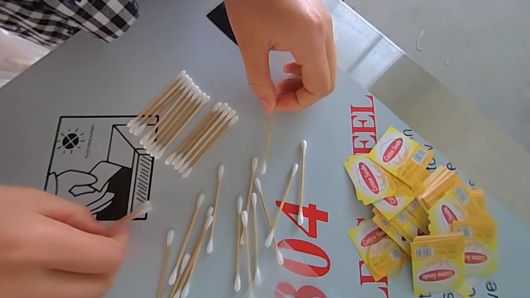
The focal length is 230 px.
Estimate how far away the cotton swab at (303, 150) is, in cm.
19.7
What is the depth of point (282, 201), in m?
0.19
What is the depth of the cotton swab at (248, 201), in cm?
19.1
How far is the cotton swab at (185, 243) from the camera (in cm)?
18.4
